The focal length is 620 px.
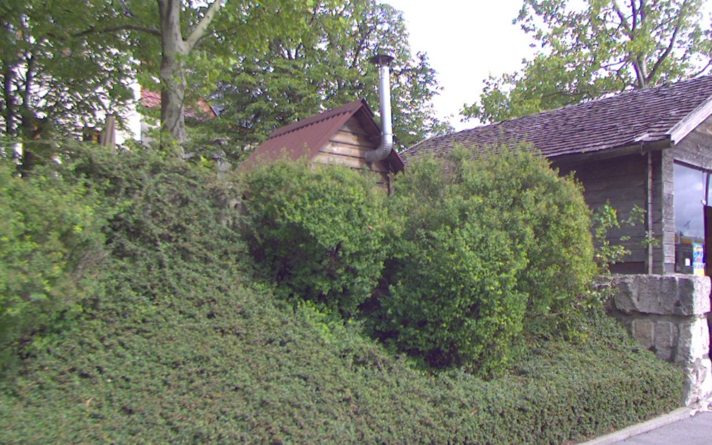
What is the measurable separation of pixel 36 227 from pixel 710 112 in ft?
24.8

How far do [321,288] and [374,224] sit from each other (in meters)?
0.56

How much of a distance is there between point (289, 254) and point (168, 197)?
892 mm

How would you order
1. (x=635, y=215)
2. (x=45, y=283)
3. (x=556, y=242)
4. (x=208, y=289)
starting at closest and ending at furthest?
(x=45, y=283) < (x=208, y=289) < (x=556, y=242) < (x=635, y=215)

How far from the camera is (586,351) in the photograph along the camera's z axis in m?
5.34

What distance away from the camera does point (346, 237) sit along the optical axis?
407 centimetres

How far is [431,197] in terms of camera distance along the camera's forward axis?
15.0 ft

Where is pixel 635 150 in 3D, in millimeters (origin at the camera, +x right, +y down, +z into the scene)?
(2984, -730, 6617)

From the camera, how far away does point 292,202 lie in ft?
13.4

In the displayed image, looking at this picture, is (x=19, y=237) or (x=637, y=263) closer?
(x=19, y=237)

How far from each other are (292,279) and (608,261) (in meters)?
3.37

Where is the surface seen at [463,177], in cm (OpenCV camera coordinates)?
(79, -31, 455)

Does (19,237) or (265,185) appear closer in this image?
(19,237)

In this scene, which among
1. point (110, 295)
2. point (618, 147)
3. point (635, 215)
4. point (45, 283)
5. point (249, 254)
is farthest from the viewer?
point (618, 147)

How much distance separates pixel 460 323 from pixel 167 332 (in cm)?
199

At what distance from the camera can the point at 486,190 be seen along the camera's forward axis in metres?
4.56

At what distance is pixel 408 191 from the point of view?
4.87 metres

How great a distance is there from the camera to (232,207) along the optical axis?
4378mm

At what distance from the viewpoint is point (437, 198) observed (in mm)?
4493

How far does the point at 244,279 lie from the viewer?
4086 millimetres

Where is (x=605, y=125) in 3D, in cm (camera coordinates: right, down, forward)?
(300, -112, 748)

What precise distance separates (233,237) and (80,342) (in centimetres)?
138
